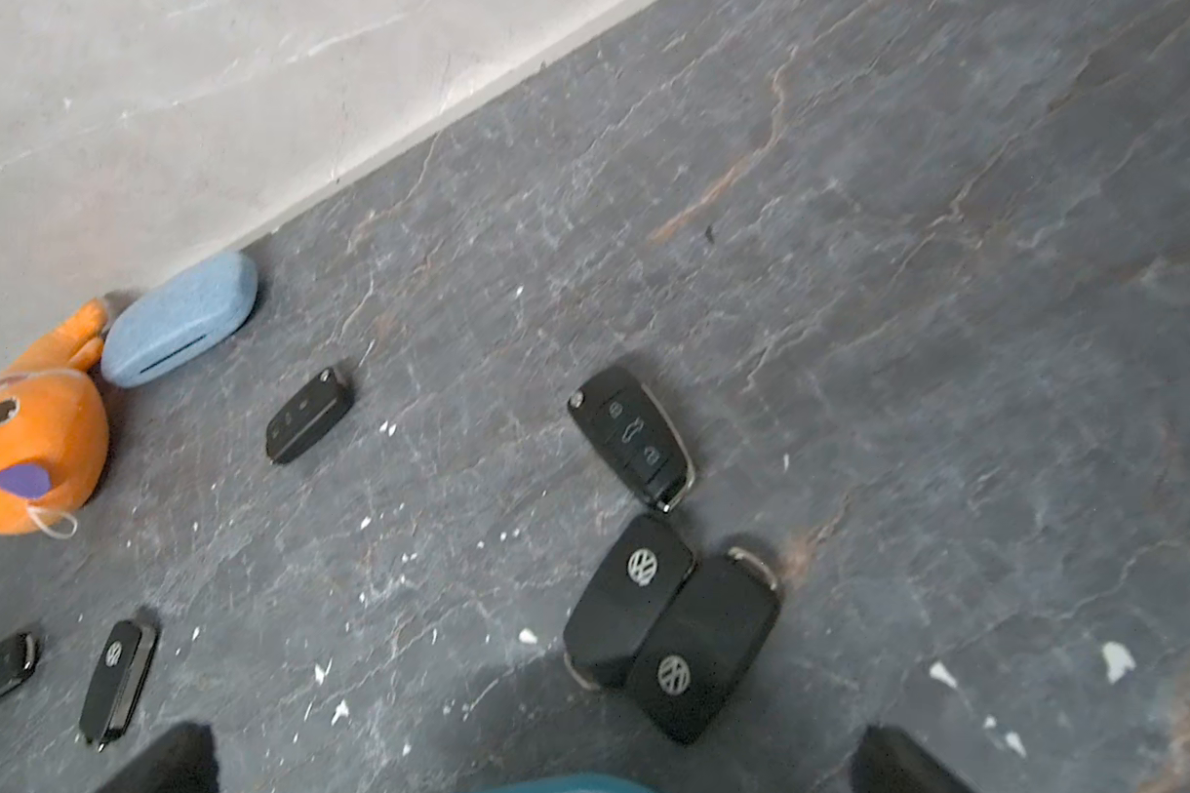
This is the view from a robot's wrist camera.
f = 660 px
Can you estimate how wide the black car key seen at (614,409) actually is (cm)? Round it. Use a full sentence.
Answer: The width across the black car key seen at (614,409) works out to 3 centimeters.
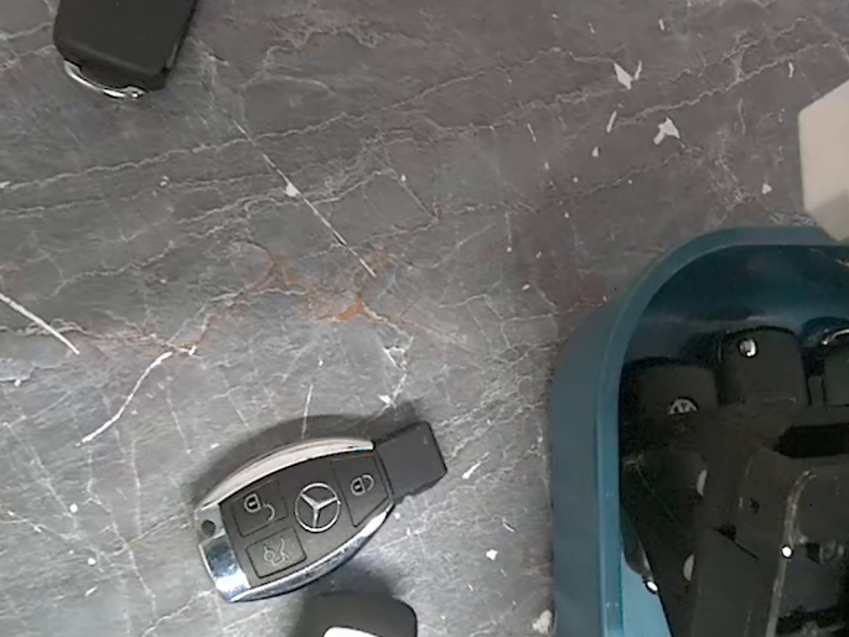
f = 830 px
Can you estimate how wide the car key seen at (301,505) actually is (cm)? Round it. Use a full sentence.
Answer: The width across the car key seen at (301,505) works out to 3 centimeters.
